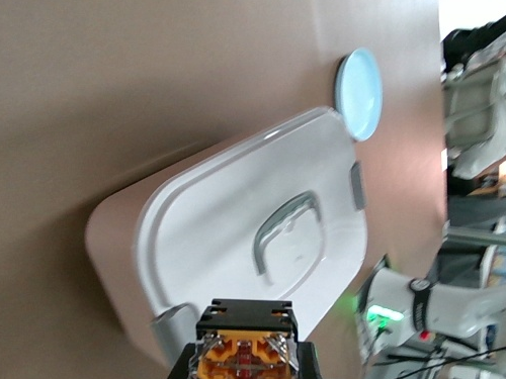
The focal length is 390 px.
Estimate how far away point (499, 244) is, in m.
1.546
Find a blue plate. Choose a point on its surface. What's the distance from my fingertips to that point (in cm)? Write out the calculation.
Where the fingertips would meet: at (249, 364), depth ≈ 16.4 cm
Blue plate: at (357, 86), depth ≈ 81.5 cm
Forward = object depth − fingertip depth = 81.5 − 16.4 = 65.1 cm
Right of the fingertips ≈ 18.4 cm
Down from the fingertips ≈ -33.4 cm
Total distance = √(forward² + right² + down²) = √(65.1² + 18.4² + (-33.4)²) = 75.4 cm
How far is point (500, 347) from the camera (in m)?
0.814
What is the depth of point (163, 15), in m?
0.445
